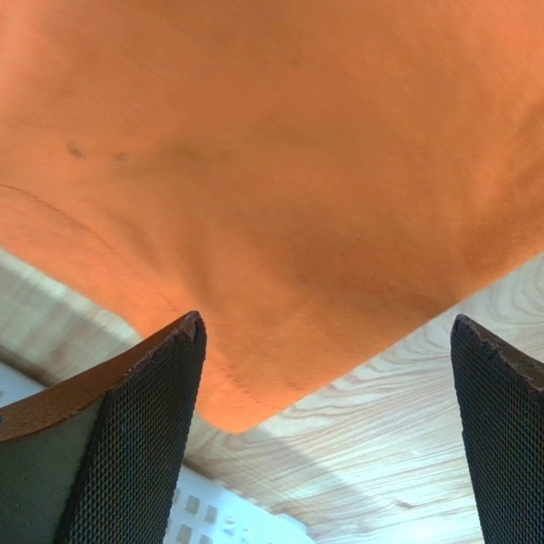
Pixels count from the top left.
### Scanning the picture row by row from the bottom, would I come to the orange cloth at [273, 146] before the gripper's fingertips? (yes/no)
No

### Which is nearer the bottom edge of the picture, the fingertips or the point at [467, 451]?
The point at [467, 451]

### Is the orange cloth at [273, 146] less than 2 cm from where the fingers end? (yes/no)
No

